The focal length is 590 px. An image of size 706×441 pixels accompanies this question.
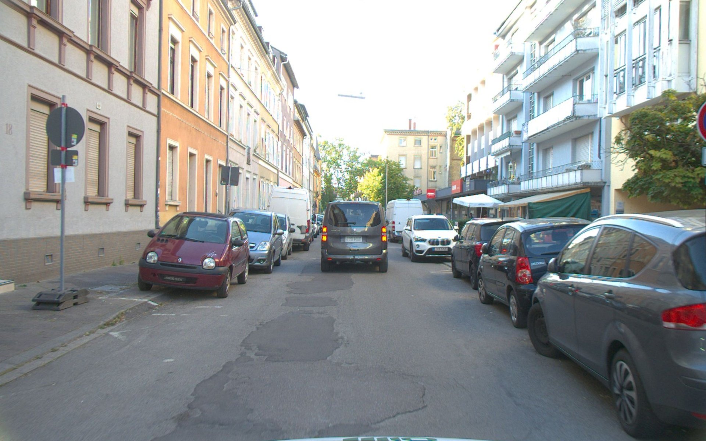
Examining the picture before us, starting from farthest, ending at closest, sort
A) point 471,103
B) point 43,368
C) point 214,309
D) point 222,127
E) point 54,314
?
point 471,103
point 222,127
point 214,309
point 54,314
point 43,368

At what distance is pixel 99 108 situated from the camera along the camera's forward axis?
1405 centimetres

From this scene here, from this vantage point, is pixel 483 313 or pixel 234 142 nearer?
pixel 483 313

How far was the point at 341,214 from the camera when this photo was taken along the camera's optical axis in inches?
621

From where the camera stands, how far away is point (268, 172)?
4367cm

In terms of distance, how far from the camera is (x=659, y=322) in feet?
13.0

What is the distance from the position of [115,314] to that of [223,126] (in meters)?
20.3

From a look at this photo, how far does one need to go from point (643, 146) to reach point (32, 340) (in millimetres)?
10549

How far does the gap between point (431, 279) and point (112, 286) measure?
7520 millimetres

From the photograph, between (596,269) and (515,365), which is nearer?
(596,269)

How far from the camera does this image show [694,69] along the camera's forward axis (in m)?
18.6

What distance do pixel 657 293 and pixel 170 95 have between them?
58.2ft

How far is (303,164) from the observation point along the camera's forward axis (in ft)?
241

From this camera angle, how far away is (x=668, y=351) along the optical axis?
3.86m

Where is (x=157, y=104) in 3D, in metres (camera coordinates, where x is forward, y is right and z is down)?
(18.29, -6.20, -3.29)

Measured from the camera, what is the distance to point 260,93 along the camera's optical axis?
1535 inches

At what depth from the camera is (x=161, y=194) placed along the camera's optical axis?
741 inches

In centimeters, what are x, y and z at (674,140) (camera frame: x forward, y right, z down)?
(1090, 580, -134)

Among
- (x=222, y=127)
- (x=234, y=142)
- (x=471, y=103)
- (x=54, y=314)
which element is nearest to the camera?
(x=54, y=314)

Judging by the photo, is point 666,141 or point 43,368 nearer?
point 43,368

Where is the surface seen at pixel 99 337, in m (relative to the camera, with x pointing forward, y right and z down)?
(7.58, -3.31, 1.46)

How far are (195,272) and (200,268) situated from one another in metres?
0.12

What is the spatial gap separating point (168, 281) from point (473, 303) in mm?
5511
